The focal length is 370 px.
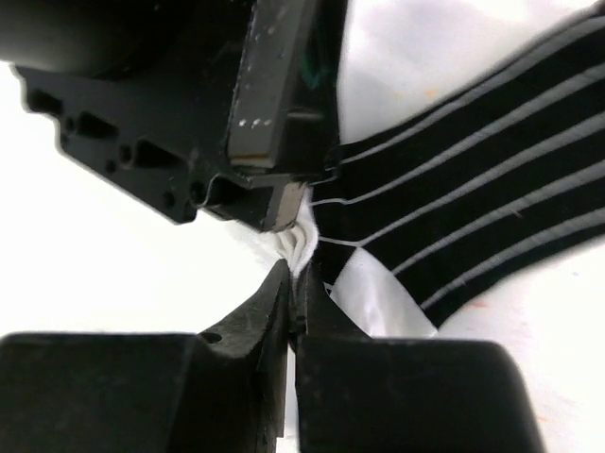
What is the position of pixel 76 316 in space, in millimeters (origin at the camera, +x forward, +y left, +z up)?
(172, 109, -43)

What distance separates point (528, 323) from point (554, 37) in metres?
0.122

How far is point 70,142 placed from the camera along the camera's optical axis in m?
0.092

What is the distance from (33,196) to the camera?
0.587 feet

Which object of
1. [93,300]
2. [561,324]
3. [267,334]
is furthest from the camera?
[93,300]

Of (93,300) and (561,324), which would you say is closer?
(561,324)

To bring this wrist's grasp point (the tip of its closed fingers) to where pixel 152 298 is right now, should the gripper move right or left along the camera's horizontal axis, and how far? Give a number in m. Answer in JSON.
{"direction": "left", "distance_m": 0.067}

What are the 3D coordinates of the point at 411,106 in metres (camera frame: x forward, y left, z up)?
(0.163, -0.045, 0.052)

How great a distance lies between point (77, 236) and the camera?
17.5 centimetres

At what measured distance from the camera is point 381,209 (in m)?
0.157

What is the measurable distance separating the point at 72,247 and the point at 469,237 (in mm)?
180

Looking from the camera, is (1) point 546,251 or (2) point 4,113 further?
(2) point 4,113

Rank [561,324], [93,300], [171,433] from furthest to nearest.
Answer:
[93,300] → [561,324] → [171,433]

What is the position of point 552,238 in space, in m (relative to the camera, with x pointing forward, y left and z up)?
(0.150, -0.099, -0.006)

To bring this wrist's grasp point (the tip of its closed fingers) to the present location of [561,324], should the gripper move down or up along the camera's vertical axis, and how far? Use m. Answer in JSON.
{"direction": "down", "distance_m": 0.022}

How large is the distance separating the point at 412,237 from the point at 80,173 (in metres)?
0.158

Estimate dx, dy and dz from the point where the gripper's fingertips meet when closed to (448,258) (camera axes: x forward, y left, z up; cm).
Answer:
(0.4, -6.2, 0.5)

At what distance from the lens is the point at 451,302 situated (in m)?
0.152

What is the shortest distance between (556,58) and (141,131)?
16.6 cm

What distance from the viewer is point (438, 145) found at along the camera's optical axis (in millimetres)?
158

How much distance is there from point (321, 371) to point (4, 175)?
8.52 inches

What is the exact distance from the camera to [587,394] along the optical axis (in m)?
0.147

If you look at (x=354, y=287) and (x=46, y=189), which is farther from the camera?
(x=46, y=189)

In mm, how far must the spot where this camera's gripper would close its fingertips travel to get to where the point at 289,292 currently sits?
39

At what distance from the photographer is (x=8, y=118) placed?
0.184m

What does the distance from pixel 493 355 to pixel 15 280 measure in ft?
0.702

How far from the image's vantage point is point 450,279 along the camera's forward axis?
15.2 centimetres
